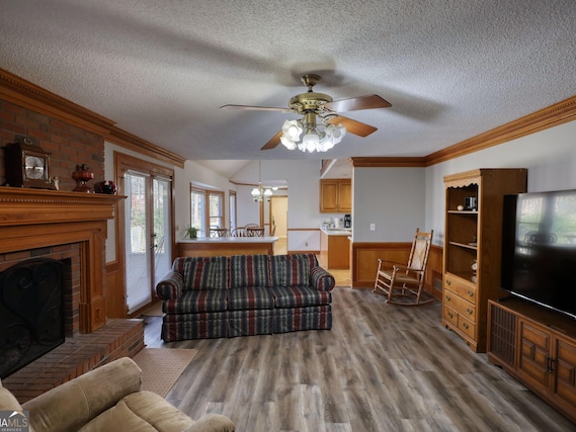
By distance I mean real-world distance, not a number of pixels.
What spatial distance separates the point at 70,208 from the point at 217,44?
1773mm

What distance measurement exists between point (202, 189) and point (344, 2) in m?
6.74

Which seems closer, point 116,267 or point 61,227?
point 61,227

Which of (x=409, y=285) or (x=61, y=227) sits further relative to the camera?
(x=409, y=285)

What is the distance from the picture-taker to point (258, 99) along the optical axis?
7.61ft

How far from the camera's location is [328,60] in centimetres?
169

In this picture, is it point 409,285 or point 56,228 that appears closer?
point 56,228

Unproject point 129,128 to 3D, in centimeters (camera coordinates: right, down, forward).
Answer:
(-175, -96, 327)

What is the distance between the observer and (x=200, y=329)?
3251mm

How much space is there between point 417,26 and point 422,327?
3270 mm

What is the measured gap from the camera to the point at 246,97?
2272 millimetres

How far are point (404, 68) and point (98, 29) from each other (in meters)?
1.65

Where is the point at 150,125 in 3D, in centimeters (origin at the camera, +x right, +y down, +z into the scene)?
(-145, -95, 313)

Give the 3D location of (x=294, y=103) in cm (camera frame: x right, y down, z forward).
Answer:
(4, -73, 192)

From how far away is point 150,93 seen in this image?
2.21 meters

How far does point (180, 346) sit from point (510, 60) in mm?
3590

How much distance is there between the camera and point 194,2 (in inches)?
48.0

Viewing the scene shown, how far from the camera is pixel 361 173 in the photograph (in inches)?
202

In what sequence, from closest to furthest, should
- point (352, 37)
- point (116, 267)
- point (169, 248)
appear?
1. point (352, 37)
2. point (116, 267)
3. point (169, 248)

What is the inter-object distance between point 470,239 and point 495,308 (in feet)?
3.70

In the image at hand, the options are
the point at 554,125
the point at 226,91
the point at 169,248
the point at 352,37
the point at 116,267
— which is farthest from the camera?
the point at 169,248

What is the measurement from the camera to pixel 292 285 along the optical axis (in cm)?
377

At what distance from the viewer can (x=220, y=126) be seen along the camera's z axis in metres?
3.12
